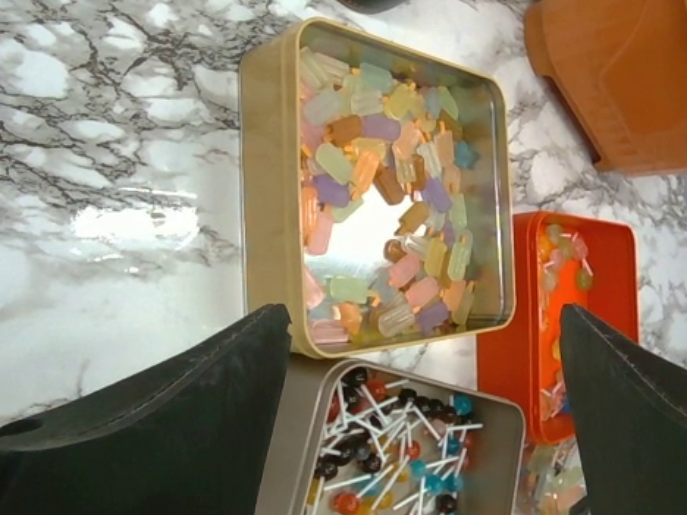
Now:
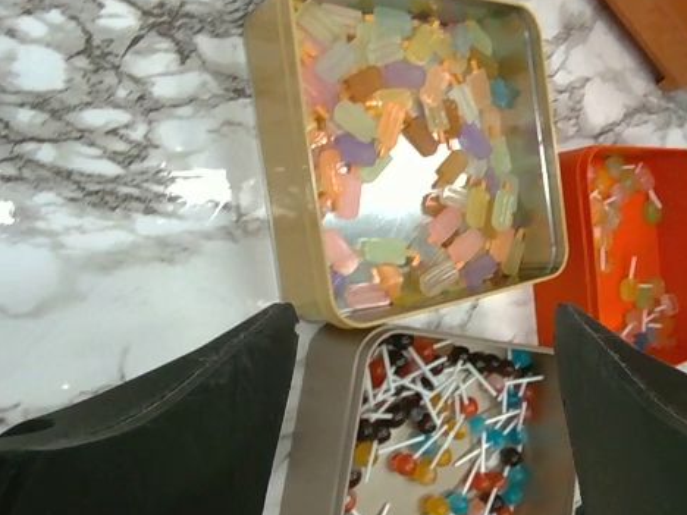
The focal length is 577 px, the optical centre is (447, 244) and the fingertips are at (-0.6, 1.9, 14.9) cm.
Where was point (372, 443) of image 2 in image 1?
[319, 480]
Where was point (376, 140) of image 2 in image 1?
[351, 183]
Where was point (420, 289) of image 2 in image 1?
[378, 329]
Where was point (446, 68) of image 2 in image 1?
[418, 125]
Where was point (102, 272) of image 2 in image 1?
[73, 281]
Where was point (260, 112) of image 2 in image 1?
[245, 144]
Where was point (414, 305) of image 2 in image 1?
[371, 344]
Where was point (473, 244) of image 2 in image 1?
[428, 291]
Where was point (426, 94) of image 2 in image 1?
[398, 147]
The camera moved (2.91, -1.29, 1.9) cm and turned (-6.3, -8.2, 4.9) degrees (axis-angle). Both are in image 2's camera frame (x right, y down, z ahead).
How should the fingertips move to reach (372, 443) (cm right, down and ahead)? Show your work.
In image 1: (319, 480)
Lens distortion: small
With the camera's turn undone = (319, 480) rotated by (6.3, 8.2, -4.9) degrees = (423, 411)
Disparity in x = 423 - 372 = 51 px
Pixels from centre = 423 - 447 = -24 px
Depth = (focal length × move right - pixels from centre × move ahead) / disparity = (577 × 2.91 - (-24) × 1.9) / 51 = (1679.07 - (-45.6)) / 51 = 1724.67 / 51 = 33.8 cm
Right of the camera = (x - centre x) × depth / focal length = (372 - 447) × 33.8 / 577 = -4.4 cm
Down from the camera = (y - centre y) × depth / focal length = (443 - 244) × 33.8 / 577 = 11.7 cm
Offset = (right, down, depth) - fingertips = (-4.4, 11.7, 33.8) - (-0.6, 1.9, 14.9) = (-3.8, 9.8, 18.9) cm
Would closing now pinch that exact spot? no
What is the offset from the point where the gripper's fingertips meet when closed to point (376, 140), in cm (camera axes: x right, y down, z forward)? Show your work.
In image 1: (351, 183)
Lens distortion: small
With the camera's turn undone = (351, 183) rotated by (6.3, 8.2, -4.9) degrees = (426, 124)
Disparity in x = 426 - 376 = 50 px
Pixels from centre = 426 - 447 = -21 px
Depth = (focal length × move right - pixels from centre × move ahead) / disparity = (577 × 2.91 - (-21) × 1.9) / 50 = (1679.07 - (-39.9)) / 50 = 1718.97 / 50 = 34.4 cm
Right of the camera = (x - centre x) × depth / focal length = (376 - 447) × 34.4 / 577 = -4.2 cm
Down from the camera = (y - centre y) × depth / focal length = (140 - 244) × 34.4 / 577 = -6.2 cm
Offset = (right, down, depth) - fingertips = (-4.2, -6.2, 34.4) - (-0.6, 1.9, 14.9) = (-3.6, -8.1, 19.5) cm
Would closing now pinch that exact spot? no
